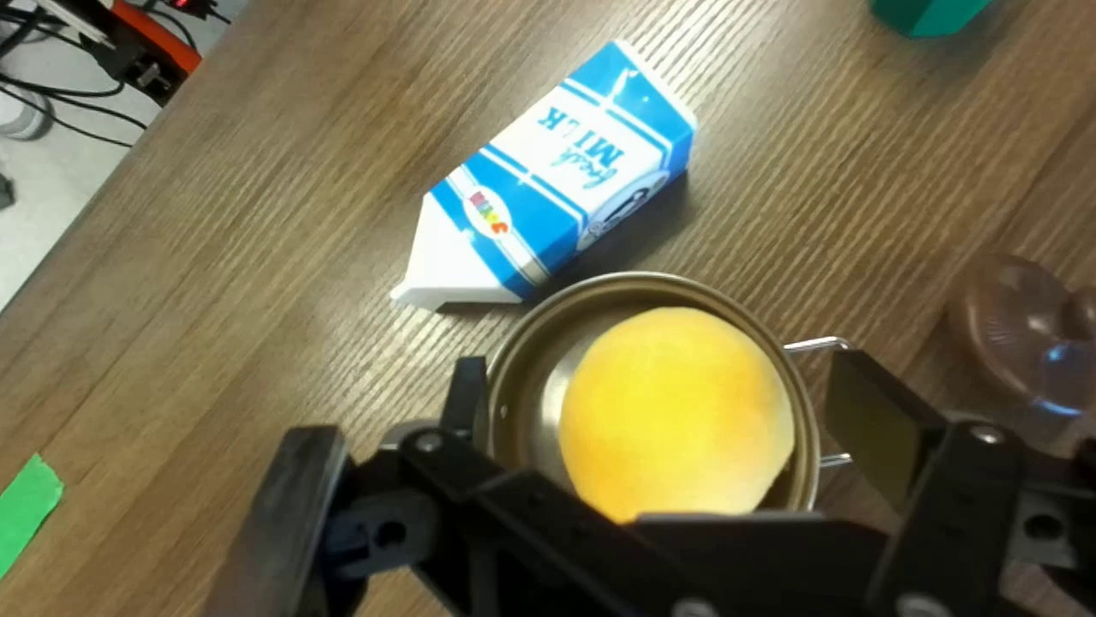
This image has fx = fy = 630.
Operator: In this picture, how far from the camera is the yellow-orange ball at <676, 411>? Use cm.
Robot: approx. 15.2 centimeters
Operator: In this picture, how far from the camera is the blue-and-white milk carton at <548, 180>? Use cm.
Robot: approx. 18.6 centimeters
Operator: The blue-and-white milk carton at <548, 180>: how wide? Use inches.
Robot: approx. 1.7 inches
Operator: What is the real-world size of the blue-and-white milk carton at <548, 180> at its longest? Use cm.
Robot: approx. 10.3 centimeters
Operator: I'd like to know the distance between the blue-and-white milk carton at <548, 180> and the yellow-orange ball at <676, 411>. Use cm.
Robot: approx. 7.8 centimeters
